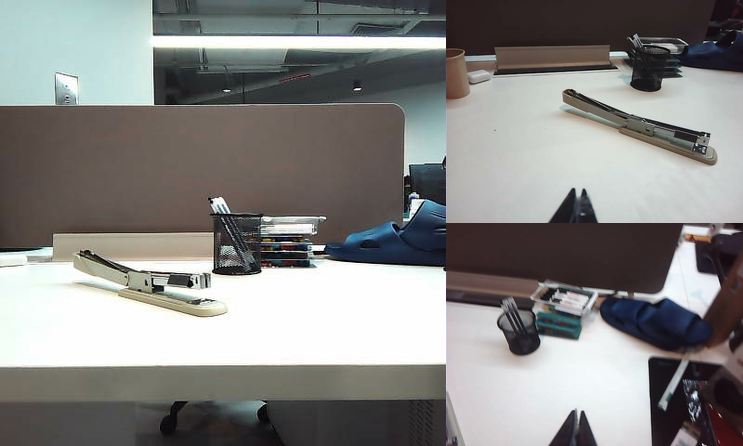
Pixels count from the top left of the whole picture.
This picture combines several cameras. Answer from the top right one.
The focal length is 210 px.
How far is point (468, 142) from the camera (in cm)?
34.5
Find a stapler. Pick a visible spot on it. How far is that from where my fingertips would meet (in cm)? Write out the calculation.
Where the fingertips would meet: at (578, 196), depth ≈ 9.5 cm
Stapler: at (640, 128), depth ≈ 36.7 cm
Forward = object depth - fingertip depth = 36.7 - 9.5 = 27.2 cm
Right of the fingertips ≈ 8.3 cm
Down from the fingertips ≈ -1.0 cm
Distance = √(forward² + right² + down²) = √(27.2² + 8.3² + (-1.0)²) = 28.5 cm
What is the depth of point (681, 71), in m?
0.651
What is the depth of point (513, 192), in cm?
26.7
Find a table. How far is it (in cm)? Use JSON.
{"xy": [516, 153], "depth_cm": 32.7}
